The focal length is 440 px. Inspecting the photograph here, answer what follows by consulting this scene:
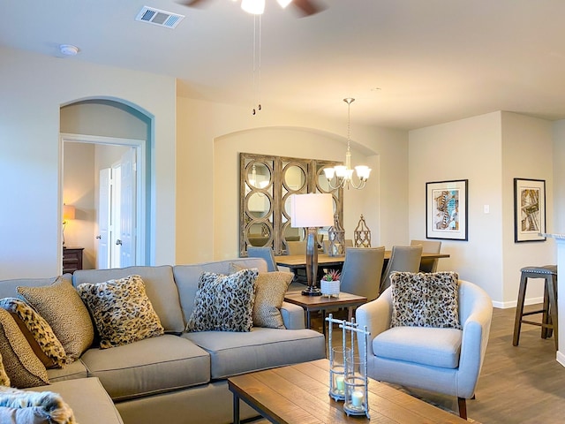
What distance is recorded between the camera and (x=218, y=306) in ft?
9.64

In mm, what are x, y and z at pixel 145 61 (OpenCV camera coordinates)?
(-1331, -1459, 4305)

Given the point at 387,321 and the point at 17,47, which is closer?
the point at 387,321

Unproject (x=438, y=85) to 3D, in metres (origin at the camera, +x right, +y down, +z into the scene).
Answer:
(1.75, -1.42, 4.98)

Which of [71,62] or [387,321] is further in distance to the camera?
[71,62]

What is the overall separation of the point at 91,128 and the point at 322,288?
9.67 ft

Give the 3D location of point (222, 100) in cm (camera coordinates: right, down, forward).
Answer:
(-78, -144, 571)

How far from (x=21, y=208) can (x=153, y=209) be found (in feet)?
3.97

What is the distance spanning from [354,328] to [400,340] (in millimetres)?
1112

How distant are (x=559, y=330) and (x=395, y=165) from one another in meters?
4.17

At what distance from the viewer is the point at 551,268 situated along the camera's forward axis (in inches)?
168

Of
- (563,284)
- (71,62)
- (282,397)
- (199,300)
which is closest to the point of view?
(282,397)

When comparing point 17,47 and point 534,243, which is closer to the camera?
point 17,47

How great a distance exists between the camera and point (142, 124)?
4.93m

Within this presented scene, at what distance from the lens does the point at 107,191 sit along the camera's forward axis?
6848 mm

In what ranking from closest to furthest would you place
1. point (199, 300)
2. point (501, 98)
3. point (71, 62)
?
1. point (199, 300)
2. point (71, 62)
3. point (501, 98)

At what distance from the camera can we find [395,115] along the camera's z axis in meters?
6.40

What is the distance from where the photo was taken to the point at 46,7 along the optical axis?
3191 mm

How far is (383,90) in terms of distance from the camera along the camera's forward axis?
17.0 feet

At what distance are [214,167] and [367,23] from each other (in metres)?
3.12

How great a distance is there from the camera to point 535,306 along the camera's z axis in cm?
637

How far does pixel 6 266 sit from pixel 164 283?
190 cm

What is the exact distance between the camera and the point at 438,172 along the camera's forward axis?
280 inches
